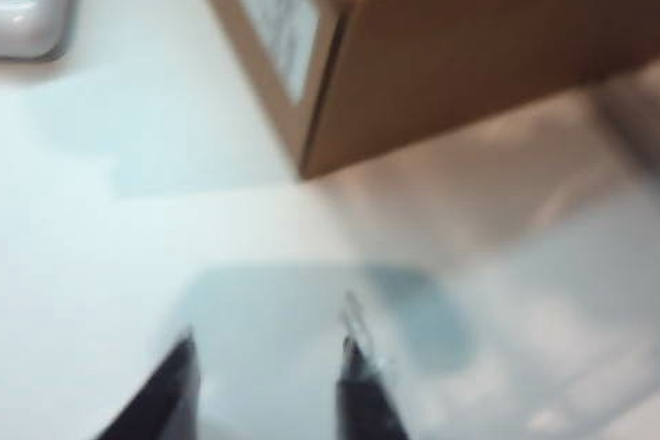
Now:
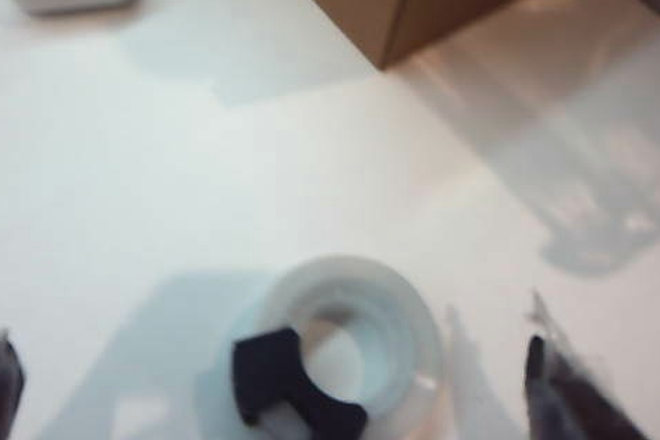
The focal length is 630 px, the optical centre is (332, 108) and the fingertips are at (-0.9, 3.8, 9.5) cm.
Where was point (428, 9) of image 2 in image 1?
[346, 132]
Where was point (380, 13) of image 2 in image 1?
[297, 127]
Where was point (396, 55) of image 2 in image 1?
[318, 168]
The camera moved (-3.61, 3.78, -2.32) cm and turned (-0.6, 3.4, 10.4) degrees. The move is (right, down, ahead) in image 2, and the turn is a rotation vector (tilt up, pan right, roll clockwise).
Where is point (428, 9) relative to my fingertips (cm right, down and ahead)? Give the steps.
Match in image 1: (346, 132)
Lens distortion: small
Without the rotation = (346, 132) rotated by (0.6, -3.4, -10.4) degrees = (312, 126)
Disparity in y = 126 − 9 = 117 px
Pixels from centre = 126 − 108 = 18 px
Depth = (focal length × move down − pixels from centre × move ahead) / disparity = (630 × 3.78 − 18 × (-2.32)) / 117 = (2381.4 − (-41.76)) / 117 = 2423.16 / 117 = 20.7 cm
Right of the camera = (x − centre x) × depth / focal length = (428 − 332) × 20.7 / 630 = 3.2 cm
Down from the camera = (y − centre y) × depth / focal length = (9 − 108) × 20.7 / 630 = -3.3 cm
From the fingertips = (right, down, depth) − fingertips = (3.2, -3.3, 20.7) − (-0.9, 3.8, 9.5) = (4.1, -7.1, 11.2) cm
If I closed now, would that point be between the fingertips? no
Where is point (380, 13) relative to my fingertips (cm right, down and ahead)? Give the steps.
Match in image 1: (297, 127)
Lens distortion: small
Without the rotation = (297, 127) rotated by (0.6, -3.4, -10.4) degrees = (263, 130)
Disparity in x = 263 − 380 = -117 px
Pixels from centre = 263 − 332 = -69 px
Depth = (focal length × move right − pixels from centre × move ahead) / disparity = (630 × (-3.61) − (-69) × (-2.32)) / (-117) = (-2274.3 − 160.08) / (-117) = -2434.38 / (-117) = 20.8 cm
Right of the camera = (x − centre x) × depth / focal length = (380 − 332) × 20.8 / 630 = 1.6 cm
Down from the camera = (y − centre y) × depth / focal length = (13 − 108) × 20.8 / 630 = -3.1 cm
From the fingertips = (right, down, depth) − fingertips = (1.6, -3.1, 20.8) − (-0.9, 3.8, 9.5) = (2.5, -6.9, 11.3) cm
If I closed now, would that point be between the fingertips? no
